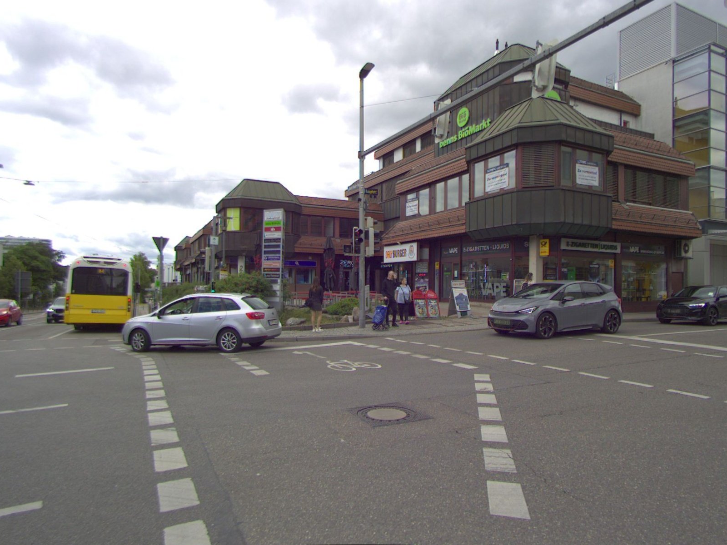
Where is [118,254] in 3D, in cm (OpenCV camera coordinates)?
(-1093, -77, 1993)

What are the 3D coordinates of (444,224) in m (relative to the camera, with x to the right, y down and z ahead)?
(4.11, -2.33, 22.69)

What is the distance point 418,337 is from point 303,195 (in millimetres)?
28291

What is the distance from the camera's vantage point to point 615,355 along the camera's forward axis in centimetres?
867

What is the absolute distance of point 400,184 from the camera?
28.2 m

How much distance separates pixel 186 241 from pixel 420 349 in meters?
70.7

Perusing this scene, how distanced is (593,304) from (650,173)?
1359 cm

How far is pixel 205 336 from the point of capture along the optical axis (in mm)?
10917

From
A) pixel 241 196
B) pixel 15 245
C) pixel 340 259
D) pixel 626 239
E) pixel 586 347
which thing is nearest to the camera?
pixel 586 347

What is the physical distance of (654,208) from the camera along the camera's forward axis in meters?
21.9

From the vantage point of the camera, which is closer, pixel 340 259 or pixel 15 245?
pixel 340 259

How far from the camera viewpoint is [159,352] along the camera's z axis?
10.7 metres

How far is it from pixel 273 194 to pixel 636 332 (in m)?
28.7

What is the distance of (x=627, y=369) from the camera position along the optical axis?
7316 mm

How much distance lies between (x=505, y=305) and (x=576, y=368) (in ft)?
16.9

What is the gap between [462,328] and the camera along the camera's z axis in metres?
13.8

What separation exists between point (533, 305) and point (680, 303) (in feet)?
26.9

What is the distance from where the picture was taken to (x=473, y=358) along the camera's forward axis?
848cm

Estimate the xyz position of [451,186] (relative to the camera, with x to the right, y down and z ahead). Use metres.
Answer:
(5.48, -5.14, 27.92)

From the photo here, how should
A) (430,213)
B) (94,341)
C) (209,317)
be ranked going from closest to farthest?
(209,317)
(94,341)
(430,213)

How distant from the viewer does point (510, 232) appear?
66.4ft

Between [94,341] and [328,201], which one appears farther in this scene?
[328,201]

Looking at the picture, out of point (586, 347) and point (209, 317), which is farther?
point (209, 317)
